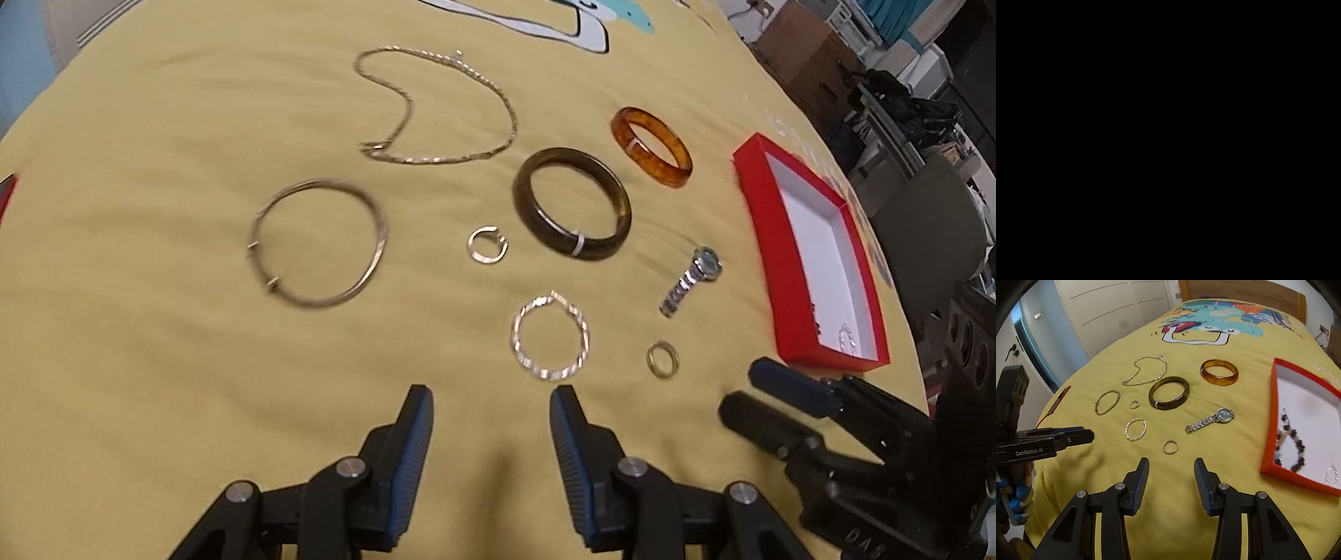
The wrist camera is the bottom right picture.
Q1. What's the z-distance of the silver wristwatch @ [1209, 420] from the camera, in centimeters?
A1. around 18.2 cm

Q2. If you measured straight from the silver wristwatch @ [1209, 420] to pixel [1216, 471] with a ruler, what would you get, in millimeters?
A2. around 74 mm

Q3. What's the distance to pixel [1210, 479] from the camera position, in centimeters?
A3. around 8.4 cm

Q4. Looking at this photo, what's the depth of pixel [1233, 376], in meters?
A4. around 0.204 m

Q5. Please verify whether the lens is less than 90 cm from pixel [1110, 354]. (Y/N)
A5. Y

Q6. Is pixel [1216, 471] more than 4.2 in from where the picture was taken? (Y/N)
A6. Y

